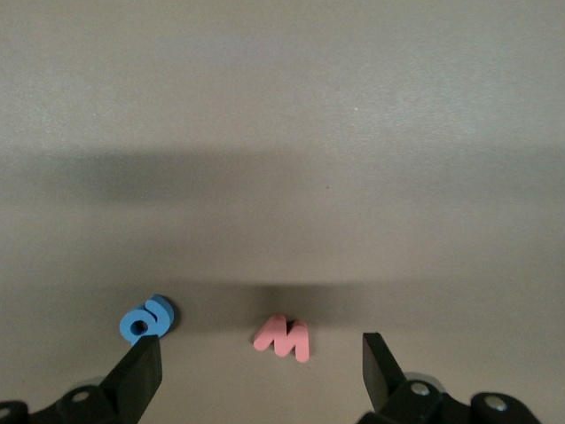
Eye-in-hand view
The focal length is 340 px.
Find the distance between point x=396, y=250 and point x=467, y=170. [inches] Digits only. 2.5
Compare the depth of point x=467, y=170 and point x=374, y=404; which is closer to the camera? point x=374, y=404
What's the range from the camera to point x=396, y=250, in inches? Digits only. 8.3
